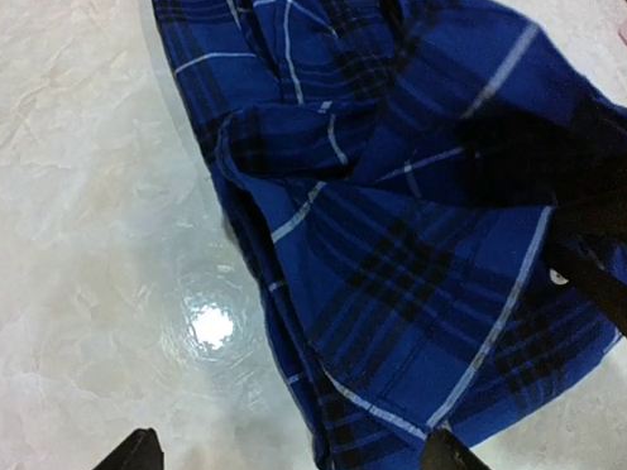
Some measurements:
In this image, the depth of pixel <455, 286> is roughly 166 mm.
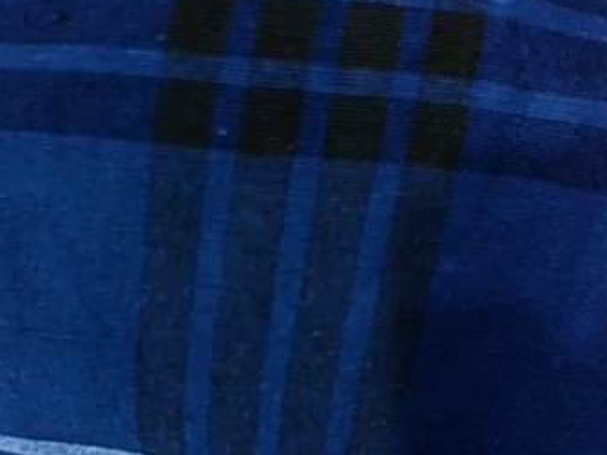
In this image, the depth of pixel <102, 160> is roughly 94 mm.
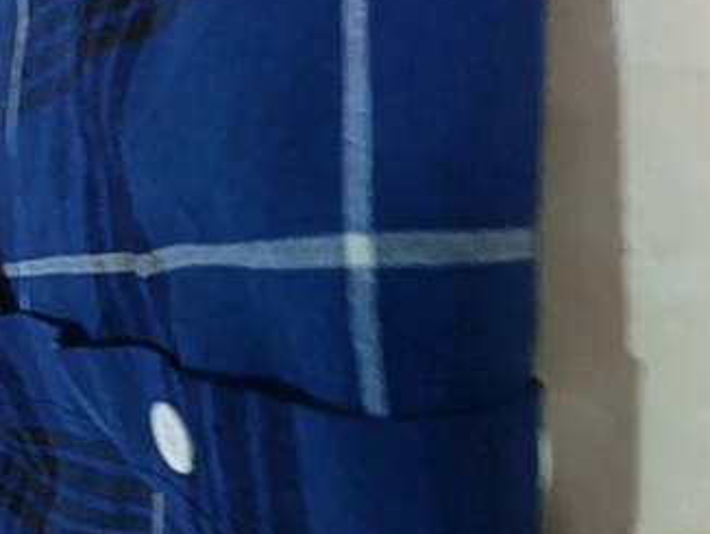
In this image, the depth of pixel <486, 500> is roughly 83 mm.
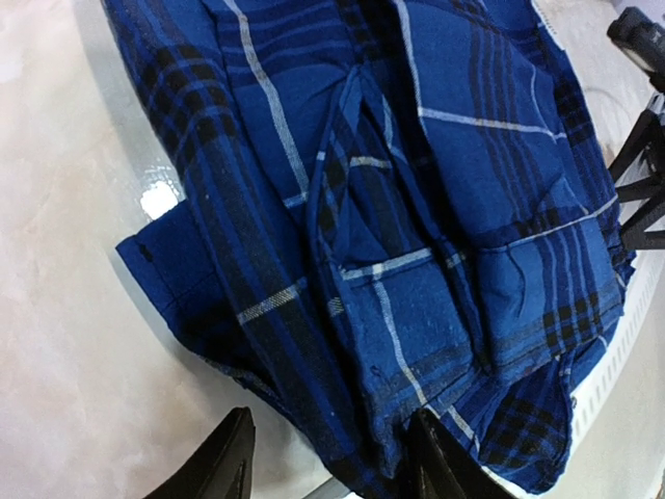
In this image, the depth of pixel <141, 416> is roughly 95 mm.
